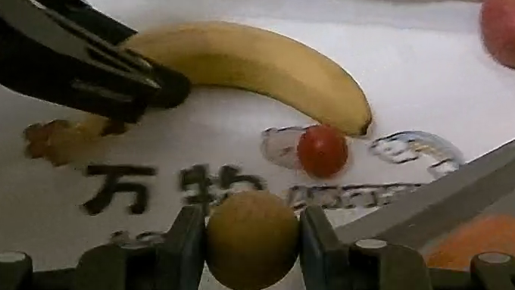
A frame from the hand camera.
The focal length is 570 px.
farther from viewpoint the cherry tomato at pixel (323,153) vs the small round yellow-brown fruit at pixel (251,228) = The cherry tomato.
the cherry tomato at pixel (323,153) width (real) = 2.5 cm.
3D distance between the cherry tomato at pixel (323,153) and the small round yellow-brown fruit at pixel (251,228) = 15.2 cm.
